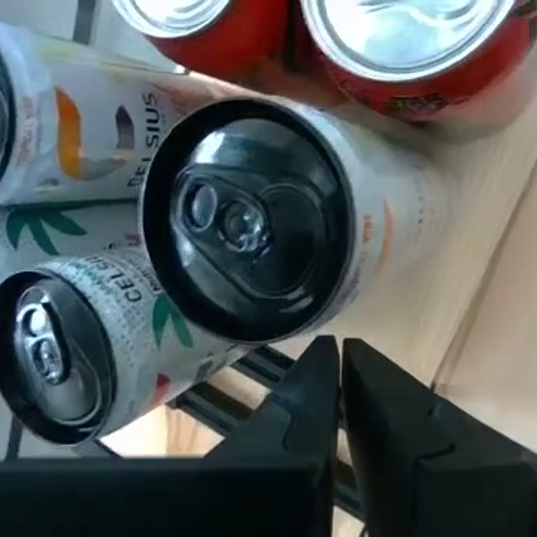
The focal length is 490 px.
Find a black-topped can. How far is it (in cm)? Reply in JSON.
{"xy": [296, 208], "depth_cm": 11.5}
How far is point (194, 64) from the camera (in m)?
0.153
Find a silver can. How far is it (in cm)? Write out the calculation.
Position in the image: (97, 348)
Edges: (58, 258), (144, 412)
Apparent size = sqrt((144 - 58)**2 + (412 - 258)**2) = 176 px
Actual size ~ 5.1 cm
Depth = focal length * actual size / apparent size = 490 * 5.1 / 176 = 14.2 cm
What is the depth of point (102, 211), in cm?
19.8
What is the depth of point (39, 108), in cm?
13.7
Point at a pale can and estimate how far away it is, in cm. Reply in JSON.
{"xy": [38, 117], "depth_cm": 13.7}
